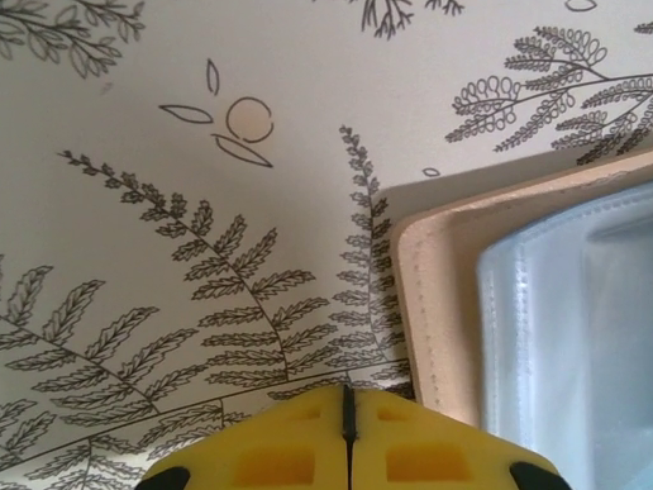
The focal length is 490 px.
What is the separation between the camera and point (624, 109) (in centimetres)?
9.4

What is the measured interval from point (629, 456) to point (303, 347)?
0.084 metres

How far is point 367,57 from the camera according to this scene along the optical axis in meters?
0.080

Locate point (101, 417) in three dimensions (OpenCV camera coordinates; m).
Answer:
(-0.041, 0.031, 0.092)

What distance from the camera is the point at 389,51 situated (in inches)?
3.15

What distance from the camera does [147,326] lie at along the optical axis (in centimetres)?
8.7

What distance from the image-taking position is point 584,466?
0.113 meters

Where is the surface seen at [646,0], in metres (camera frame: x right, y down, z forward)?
(0.059, -0.045, 0.087)

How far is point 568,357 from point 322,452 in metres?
0.061

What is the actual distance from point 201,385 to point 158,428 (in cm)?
1.2

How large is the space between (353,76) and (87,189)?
0.150 ft

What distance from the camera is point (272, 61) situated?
0.077 meters

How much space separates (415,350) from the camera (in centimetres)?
9.7

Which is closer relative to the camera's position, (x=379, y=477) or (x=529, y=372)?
(x=379, y=477)

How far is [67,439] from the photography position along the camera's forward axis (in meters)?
0.092

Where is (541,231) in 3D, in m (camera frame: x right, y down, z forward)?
(0.040, -0.003, 0.090)

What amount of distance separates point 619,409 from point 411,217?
2.68 inches

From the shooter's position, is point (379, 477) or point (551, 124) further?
point (551, 124)

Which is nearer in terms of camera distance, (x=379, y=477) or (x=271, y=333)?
(x=379, y=477)

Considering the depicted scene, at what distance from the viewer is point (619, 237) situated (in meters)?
0.095

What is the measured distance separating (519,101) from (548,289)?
36mm
